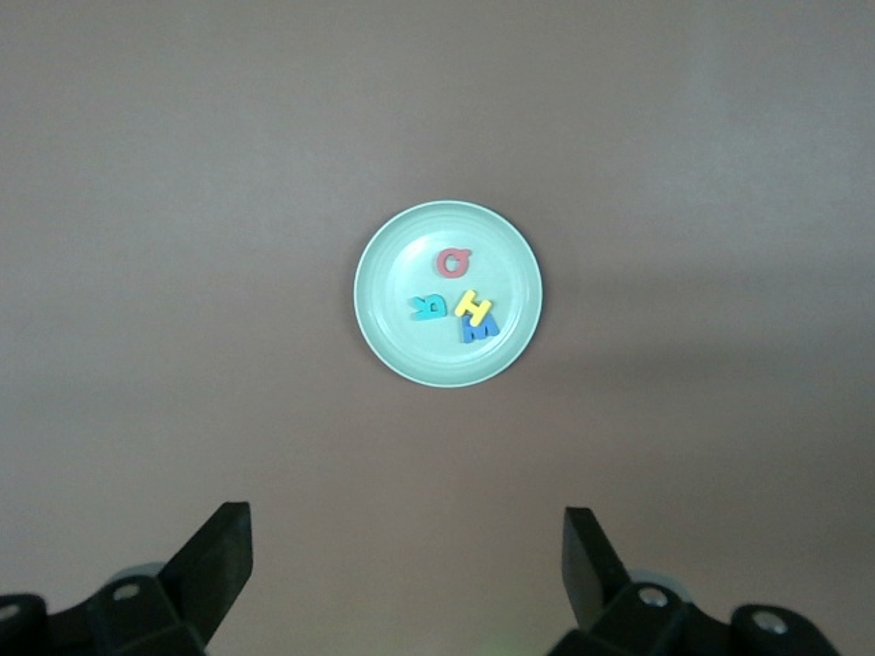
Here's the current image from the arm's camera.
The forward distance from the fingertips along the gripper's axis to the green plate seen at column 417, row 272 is 42.4 cm.
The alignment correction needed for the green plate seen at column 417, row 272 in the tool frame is 1.7 cm left and 9.2 cm up.
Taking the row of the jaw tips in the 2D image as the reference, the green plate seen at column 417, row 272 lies above it.
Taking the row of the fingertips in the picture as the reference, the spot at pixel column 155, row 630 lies below it.
